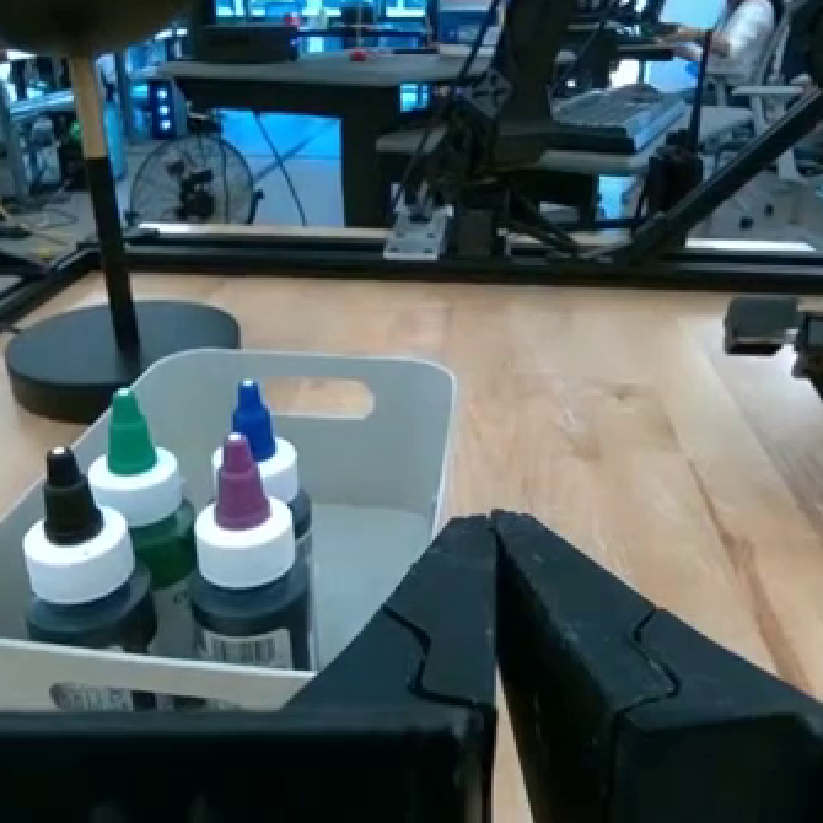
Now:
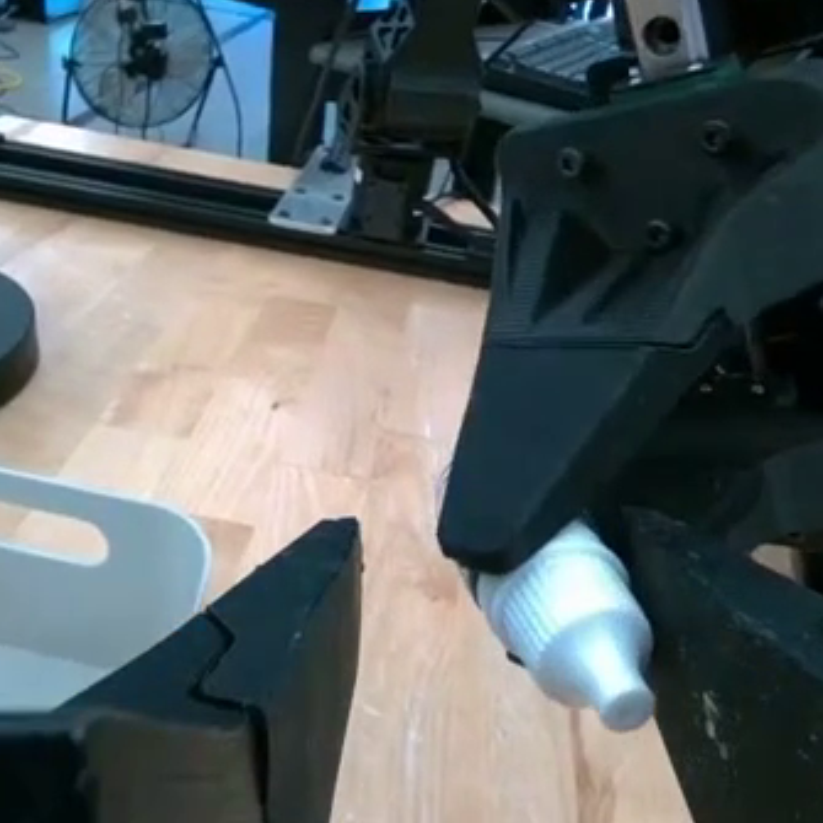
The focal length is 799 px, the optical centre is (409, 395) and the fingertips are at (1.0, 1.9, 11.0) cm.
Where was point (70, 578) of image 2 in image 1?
[347, 432]
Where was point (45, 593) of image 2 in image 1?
[330, 449]
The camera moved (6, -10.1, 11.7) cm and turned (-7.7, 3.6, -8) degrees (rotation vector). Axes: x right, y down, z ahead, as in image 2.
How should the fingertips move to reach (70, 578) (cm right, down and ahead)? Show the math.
Same point in image 1: (347, 432)
Lens distortion: small
Without the rotation = (347, 432) rotated by (7.7, -3.6, 8) degrees = (299, 312)
Shift in y = 312 - 578 = -266 px
Pixels from centre = 312 - 395 = -83 px
Depth = (focal length * move down - pixels from centre * move ahead) / shift = (799 * (-10.1) - (-83) * 11.7) / (-266) = (-8069.9 - (-971.1)) / (-266) = -7098.8 / (-266) = 26.7 cm
Right of the camera = (x - centre x) * depth / focal length = (70 - 409) * 26.7 / 799 = -11.3 cm
Down from the camera = (y - centre y) * depth / focal length = (578 - 395) * 26.7 / 799 = 6.1 cm
From the fingertips = (right, down, depth) - fingertips = (-11.3, 6.1, 26.7) - (1.0, 1.9, 11.0) = (-12.3, 4.2, 15.7) cm
Would closing now pinch that exact spot? no
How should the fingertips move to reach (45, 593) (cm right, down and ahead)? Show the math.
Same point in image 1: (330, 449)
Lens distortion: small
Without the rotation = (330, 449) rotated by (7.7, -3.6, 8) degrees = (280, 327)
Shift in y = 327 - 593 = -266 px
Pixels from centre = 327 - 395 = -68 px
Depth = (focal length * move down - pixels from centre * move ahead) / shift = (799 * (-10.1) - (-68) * 11.7) / (-266) = (-8069.9 - (-795.6)) / (-266) = -7274.3 / (-266) = 27.3 cm
Right of the camera = (x - centre x) * depth / focal length = (45 - 409) * 27.3 / 799 = -12.4 cm
Down from the camera = (y - centre y) * depth / focal length = (593 - 395) * 27.3 / 799 = 6.8 cm
From the fingertips = (right, down, depth) - fingertips = (-12.4, 6.8, 27.3) - (1.0, 1.9, 11.0) = (-13.4, 4.9, 16.3) cm
Would closing now pinch that exact spot? no
